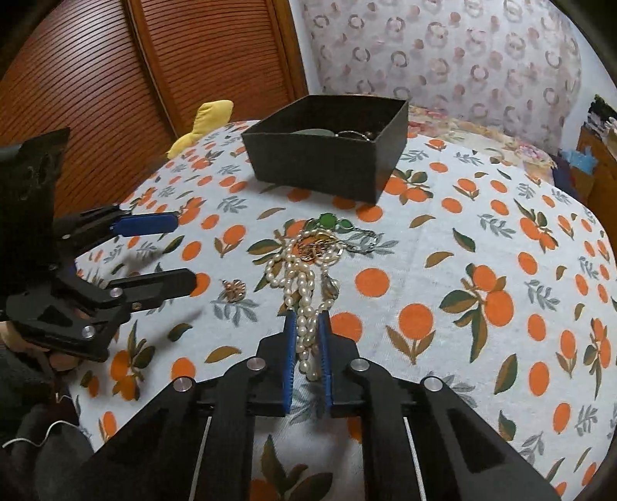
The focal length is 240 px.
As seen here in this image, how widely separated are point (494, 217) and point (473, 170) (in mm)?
77

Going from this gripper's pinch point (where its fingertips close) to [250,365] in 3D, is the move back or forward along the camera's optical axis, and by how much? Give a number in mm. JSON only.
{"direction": "back", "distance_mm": 52}

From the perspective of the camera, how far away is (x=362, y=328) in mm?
126

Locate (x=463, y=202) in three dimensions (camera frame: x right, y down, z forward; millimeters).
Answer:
(135, -50, 170)

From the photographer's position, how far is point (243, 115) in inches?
36.19

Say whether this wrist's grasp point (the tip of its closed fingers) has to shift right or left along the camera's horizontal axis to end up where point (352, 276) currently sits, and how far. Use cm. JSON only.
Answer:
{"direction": "right", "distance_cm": 2.8}

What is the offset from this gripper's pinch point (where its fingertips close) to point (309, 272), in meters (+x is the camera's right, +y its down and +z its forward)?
(0.000, -0.028, 0.024)

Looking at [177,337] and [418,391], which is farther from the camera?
[177,337]

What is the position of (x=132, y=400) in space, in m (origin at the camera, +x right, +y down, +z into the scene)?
(-0.125, 0.101, 0.113)

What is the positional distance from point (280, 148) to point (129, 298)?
161 mm

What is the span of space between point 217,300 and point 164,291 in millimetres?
45

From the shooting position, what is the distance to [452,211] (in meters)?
0.166

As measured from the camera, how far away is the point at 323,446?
90 mm

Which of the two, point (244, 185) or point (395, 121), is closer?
point (395, 121)

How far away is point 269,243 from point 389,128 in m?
0.132

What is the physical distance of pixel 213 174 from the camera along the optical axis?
0.273 meters

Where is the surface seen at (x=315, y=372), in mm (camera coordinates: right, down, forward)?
(4, 59, 115)

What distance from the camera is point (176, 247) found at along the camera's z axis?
20.0 cm

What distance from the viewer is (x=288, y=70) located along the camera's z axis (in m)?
0.980

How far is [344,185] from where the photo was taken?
0.603 ft

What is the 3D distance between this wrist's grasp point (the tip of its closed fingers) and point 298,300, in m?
0.020

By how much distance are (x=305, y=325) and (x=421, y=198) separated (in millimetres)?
140

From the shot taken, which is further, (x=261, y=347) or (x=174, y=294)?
(x=174, y=294)

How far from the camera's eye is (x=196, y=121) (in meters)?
0.502

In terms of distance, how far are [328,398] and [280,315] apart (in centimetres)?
7.6

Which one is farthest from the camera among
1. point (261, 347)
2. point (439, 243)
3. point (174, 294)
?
point (439, 243)

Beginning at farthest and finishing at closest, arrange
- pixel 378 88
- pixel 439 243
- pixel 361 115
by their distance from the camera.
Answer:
pixel 378 88, pixel 361 115, pixel 439 243
